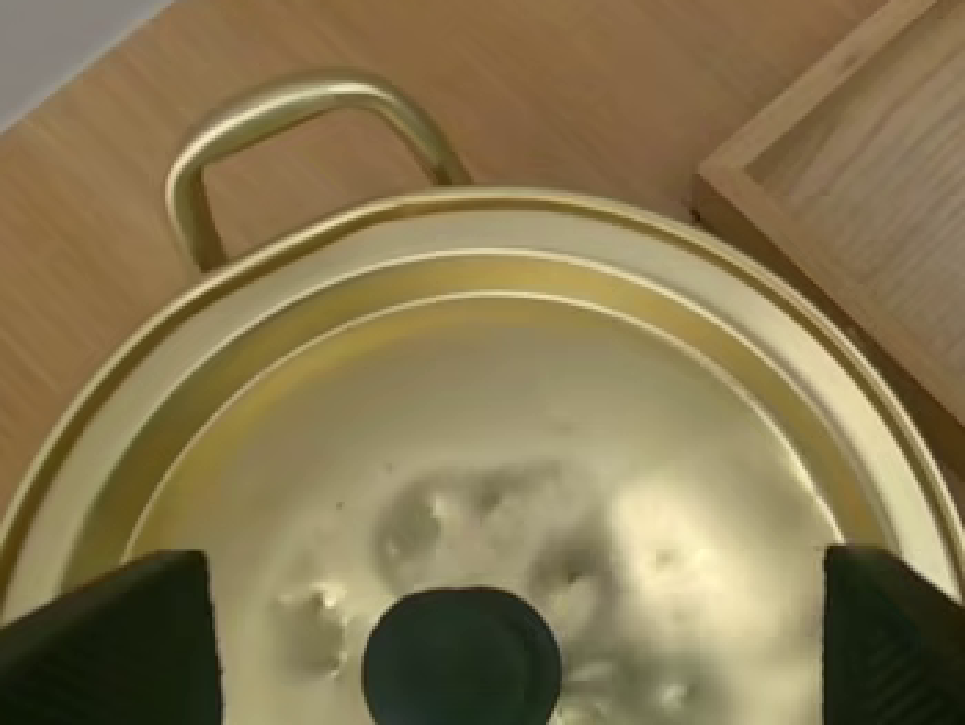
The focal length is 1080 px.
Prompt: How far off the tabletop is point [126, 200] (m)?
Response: Its height is 0.000m.

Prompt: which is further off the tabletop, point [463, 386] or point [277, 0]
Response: It's point [463, 386].

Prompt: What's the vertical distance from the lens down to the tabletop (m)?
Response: It's 0.257m up.

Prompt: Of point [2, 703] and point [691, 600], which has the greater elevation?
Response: It's point [2, 703].

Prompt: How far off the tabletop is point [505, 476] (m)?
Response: Its height is 0.075m.

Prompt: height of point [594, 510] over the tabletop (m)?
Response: It's 0.074m up.

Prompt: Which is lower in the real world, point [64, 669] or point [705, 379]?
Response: It's point [705, 379].

